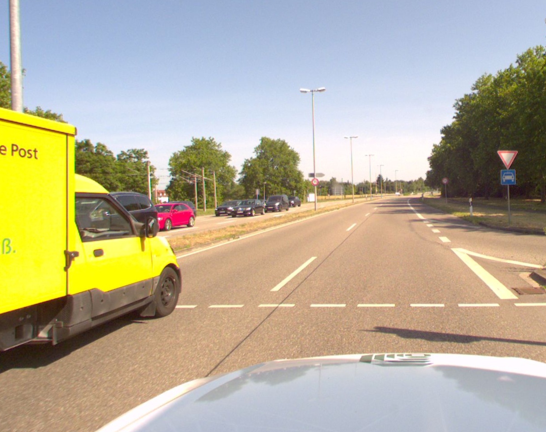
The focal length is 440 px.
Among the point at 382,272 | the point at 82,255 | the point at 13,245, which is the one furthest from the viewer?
the point at 382,272

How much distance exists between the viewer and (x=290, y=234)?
57.0 feet

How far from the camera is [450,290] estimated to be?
6.39m

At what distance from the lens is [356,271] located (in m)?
8.42

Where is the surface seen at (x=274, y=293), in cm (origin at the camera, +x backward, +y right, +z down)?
(-711, 12, 118)

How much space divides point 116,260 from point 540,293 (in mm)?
5441

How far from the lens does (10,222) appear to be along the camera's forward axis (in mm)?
3892

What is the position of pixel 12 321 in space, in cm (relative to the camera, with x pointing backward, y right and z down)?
(-411, -189, 78)

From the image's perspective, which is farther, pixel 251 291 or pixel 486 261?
pixel 486 261

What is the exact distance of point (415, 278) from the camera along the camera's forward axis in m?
7.39

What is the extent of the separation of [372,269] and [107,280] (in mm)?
5032

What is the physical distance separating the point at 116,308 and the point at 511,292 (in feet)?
16.9

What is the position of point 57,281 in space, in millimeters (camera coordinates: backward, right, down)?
(-4462, -1738, 542)

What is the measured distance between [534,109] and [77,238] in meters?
30.7

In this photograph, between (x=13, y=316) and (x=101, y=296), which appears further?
(x=101, y=296)

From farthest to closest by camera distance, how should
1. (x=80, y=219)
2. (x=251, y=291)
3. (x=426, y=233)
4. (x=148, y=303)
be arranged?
(x=426, y=233) → (x=251, y=291) → (x=148, y=303) → (x=80, y=219)

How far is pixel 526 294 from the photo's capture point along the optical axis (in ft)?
18.6

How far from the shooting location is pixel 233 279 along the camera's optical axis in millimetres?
8653

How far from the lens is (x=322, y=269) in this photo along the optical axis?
8957 mm

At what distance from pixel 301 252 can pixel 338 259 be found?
1.87 meters

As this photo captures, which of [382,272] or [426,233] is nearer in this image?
[382,272]

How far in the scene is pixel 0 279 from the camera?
3.84m

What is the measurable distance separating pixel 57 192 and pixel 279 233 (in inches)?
539
